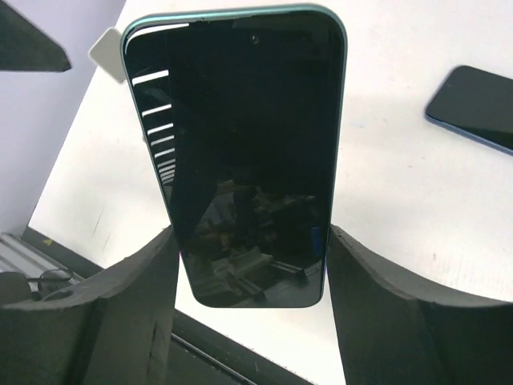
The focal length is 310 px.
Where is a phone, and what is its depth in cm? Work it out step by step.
Position in the image: (240, 153)
Opposite edges: (152, 159), (335, 156)
Size in the image = √((335 − 152)² + (159 − 156)²) = 183 px
Real size ≈ 7.0 cm
Distance from the camera = focal length × real size ÷ size in the image = 310 × 7.0 ÷ 183 = 11.9 cm
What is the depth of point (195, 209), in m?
0.132
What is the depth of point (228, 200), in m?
0.129
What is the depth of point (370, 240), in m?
0.348
